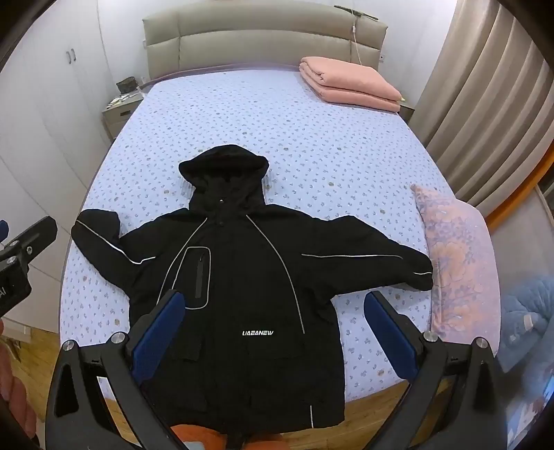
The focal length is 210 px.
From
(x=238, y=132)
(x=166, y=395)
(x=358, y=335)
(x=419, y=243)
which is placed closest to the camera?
(x=166, y=395)

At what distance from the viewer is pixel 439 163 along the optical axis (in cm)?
131.9

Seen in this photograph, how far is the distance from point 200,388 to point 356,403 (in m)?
0.435

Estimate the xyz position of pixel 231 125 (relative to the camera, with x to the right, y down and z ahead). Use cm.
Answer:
(-21.2, -50.9, 91.6)

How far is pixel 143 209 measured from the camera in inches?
25.88

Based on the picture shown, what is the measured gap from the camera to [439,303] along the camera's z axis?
0.538 m

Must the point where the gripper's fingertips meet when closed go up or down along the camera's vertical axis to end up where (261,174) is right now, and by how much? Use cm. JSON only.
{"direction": "up", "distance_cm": 23.2}

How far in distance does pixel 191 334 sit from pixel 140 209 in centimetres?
47.6

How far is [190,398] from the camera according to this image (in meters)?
0.380

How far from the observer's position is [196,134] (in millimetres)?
872

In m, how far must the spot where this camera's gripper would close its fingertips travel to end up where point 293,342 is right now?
0.439

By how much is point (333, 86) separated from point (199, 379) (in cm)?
152.1

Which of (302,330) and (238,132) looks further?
(238,132)

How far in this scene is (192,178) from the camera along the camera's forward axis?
0.685m

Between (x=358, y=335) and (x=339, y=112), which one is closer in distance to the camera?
(x=358, y=335)

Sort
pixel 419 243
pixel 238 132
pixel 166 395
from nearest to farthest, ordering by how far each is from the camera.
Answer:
1. pixel 166 395
2. pixel 419 243
3. pixel 238 132

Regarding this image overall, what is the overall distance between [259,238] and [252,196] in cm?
14.4

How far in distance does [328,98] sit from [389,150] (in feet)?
1.635

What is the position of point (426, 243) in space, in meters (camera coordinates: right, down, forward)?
(0.590, 0.044, 0.688)

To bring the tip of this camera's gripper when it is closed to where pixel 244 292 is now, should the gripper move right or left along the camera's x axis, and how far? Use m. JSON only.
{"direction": "left", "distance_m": 0.084}

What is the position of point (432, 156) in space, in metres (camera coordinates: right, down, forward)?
(1.342, -0.650, 1.384)

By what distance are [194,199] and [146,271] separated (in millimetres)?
273

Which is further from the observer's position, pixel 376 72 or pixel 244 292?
pixel 376 72

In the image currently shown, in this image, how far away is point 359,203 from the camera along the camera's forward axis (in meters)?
0.742

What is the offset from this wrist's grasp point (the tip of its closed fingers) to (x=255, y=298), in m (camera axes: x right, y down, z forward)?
(-0.054, 0.135, 0.407)

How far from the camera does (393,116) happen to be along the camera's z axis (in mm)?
1177

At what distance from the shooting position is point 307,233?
637 millimetres
